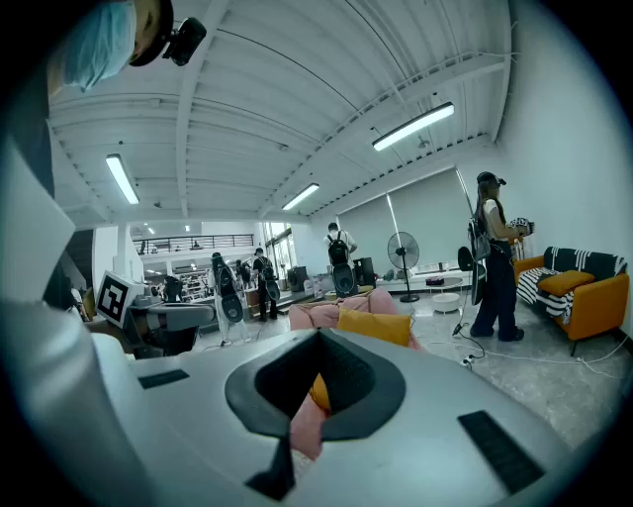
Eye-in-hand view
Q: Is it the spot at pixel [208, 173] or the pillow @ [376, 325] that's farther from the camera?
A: the spot at pixel [208, 173]
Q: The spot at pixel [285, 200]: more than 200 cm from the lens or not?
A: yes
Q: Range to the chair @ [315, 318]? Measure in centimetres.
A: roughly 85.9 cm
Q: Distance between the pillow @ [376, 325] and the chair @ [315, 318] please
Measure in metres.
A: roughly 0.366 m
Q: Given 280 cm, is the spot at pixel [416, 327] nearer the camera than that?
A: yes
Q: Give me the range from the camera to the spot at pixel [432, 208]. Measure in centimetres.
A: roughly 278.6 cm
